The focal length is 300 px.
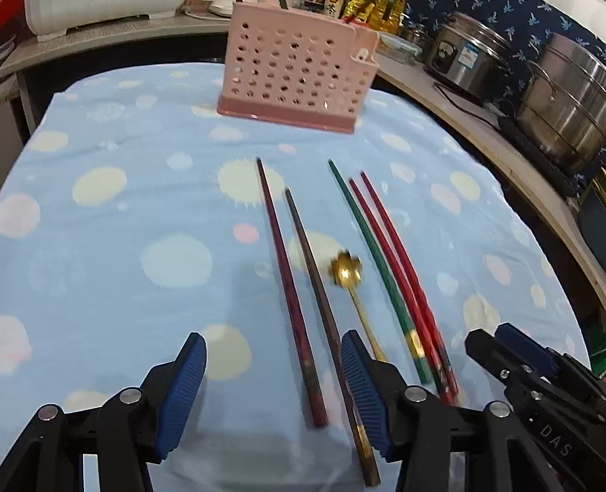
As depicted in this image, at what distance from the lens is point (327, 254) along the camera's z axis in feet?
0.764

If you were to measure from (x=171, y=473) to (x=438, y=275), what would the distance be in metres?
0.255

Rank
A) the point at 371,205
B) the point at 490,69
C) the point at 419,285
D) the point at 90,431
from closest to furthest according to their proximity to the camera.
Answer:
the point at 90,431
the point at 419,285
the point at 371,205
the point at 490,69

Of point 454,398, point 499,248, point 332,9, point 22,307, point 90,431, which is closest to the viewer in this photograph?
point 90,431

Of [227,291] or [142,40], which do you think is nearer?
[227,291]

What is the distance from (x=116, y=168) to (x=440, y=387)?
1.060 feet

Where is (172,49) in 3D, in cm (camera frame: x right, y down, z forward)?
(-27.0, -43.5, 50.7)

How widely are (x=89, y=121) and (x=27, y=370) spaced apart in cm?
29.2

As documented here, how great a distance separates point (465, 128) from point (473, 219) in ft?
0.968

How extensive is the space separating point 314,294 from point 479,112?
2.738 ft

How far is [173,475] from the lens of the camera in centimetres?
10.9

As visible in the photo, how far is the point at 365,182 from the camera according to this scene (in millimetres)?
312

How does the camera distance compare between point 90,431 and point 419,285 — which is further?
point 419,285

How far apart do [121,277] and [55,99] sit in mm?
350

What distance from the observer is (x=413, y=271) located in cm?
24.1

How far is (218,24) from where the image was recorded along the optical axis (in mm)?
497

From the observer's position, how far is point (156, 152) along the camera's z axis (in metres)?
0.260

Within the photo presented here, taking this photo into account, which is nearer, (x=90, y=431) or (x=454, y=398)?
(x=90, y=431)

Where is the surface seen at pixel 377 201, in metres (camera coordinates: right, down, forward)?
(0.075, -0.044, 0.293)

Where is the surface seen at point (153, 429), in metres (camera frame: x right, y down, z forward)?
(-0.038, 0.048, 0.060)

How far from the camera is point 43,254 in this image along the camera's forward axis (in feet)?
0.518

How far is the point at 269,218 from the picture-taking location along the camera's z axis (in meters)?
0.240

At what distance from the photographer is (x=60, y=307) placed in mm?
142
